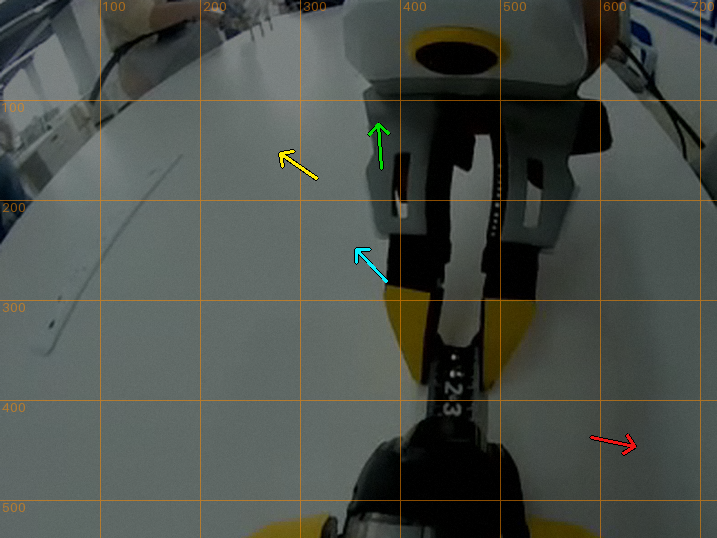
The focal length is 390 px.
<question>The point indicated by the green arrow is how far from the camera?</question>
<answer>About 171mm.</answer>
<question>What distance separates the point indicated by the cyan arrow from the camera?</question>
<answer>About 267mm.</answer>
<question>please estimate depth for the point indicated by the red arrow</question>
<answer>About 134mm.</answer>
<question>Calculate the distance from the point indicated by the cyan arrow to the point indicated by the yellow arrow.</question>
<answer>About 201mm.</answer>
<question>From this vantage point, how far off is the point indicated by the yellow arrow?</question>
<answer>About 406mm.</answer>
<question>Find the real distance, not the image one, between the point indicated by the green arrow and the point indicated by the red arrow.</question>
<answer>About 199mm.</answer>
